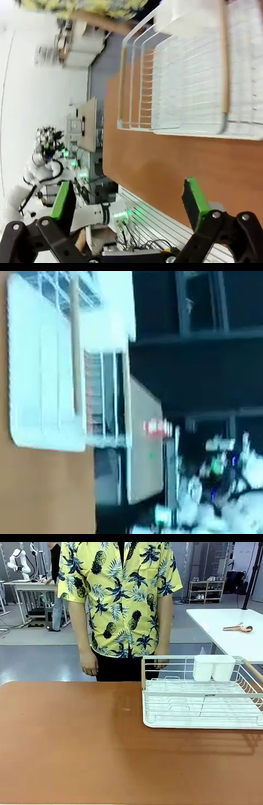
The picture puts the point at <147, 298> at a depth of 5.31 m.
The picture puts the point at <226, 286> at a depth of 5.08 m.
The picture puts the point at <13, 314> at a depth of 0.83 m.
